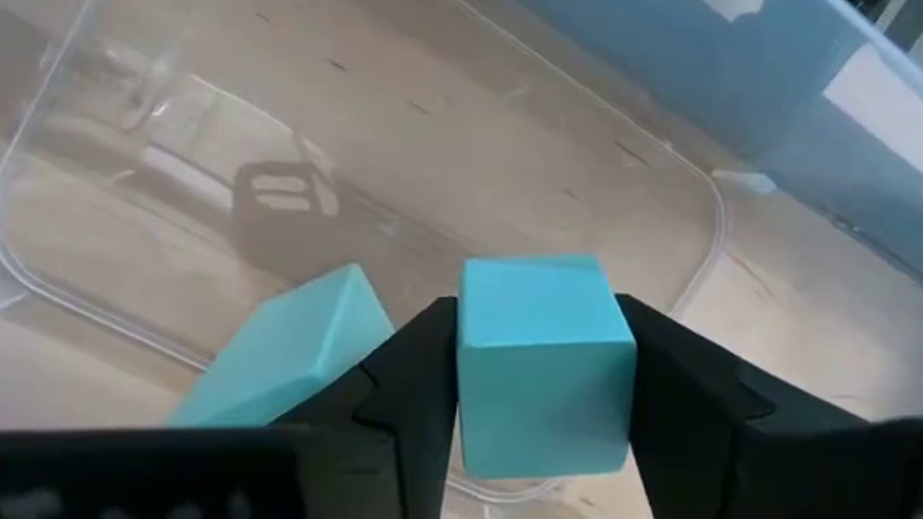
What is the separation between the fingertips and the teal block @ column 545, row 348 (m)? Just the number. 0.025
